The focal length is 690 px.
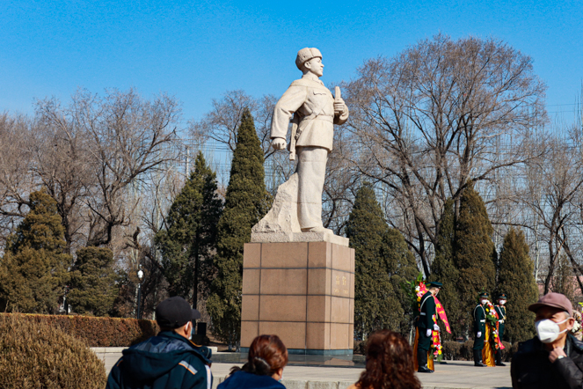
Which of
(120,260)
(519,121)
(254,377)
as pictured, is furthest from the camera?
(120,260)

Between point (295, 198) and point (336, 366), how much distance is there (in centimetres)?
325

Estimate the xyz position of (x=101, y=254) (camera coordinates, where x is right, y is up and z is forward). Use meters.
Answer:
(-8.48, -2.69, 31.16)

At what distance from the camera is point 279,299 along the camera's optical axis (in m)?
12.8

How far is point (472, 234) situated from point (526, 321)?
445 centimetres

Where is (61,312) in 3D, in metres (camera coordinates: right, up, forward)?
(-10.97, -5.64, 33.24)

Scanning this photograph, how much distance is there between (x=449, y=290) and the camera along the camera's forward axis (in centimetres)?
2883

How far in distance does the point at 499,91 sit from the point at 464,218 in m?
5.41

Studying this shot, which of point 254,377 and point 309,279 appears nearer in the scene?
point 254,377

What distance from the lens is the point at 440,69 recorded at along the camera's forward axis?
28.7 meters

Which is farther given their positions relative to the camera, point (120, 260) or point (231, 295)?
point (120, 260)

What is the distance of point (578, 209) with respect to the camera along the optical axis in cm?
3344

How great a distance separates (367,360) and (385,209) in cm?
3615

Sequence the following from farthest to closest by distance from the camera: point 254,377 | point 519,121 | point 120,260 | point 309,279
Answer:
point 120,260 → point 519,121 → point 309,279 → point 254,377

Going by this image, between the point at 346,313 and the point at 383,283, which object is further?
the point at 383,283

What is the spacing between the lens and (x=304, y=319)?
41.0 ft

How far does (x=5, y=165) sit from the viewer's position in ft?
98.0

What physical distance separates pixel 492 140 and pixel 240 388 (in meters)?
27.5

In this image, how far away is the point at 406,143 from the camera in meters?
30.3

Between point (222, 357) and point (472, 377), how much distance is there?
259 inches

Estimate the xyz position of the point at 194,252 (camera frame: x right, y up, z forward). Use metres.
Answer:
(-4.50, -2.69, 32.40)

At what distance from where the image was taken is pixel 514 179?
35.3m

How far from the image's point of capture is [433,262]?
29.6 metres
